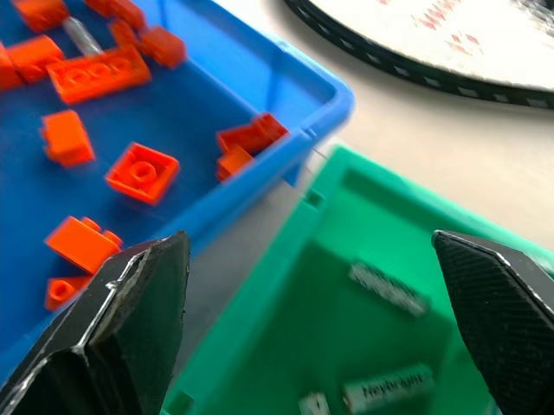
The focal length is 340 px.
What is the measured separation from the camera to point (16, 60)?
0.23m

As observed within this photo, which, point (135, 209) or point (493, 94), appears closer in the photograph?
point (135, 209)

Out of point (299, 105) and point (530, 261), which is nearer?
point (530, 261)

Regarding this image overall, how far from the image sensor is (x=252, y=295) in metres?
0.13

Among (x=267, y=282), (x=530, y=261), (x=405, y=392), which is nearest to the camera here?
(x=530, y=261)

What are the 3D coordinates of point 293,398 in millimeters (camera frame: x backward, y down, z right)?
(-167, 93, 9)

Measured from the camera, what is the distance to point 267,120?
24.1 centimetres

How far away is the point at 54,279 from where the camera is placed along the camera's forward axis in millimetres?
181

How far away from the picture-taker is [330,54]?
0.30m

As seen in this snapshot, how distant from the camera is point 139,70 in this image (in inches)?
9.71

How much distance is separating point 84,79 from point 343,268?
0.715ft

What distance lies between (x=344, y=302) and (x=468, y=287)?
111mm

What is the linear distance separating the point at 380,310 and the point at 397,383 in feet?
0.12

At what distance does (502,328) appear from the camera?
70mm

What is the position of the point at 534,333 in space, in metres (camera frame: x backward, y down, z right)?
(-0.061, 0.023, 0.047)

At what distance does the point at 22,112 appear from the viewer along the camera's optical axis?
230 millimetres

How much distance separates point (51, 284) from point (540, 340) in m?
0.19
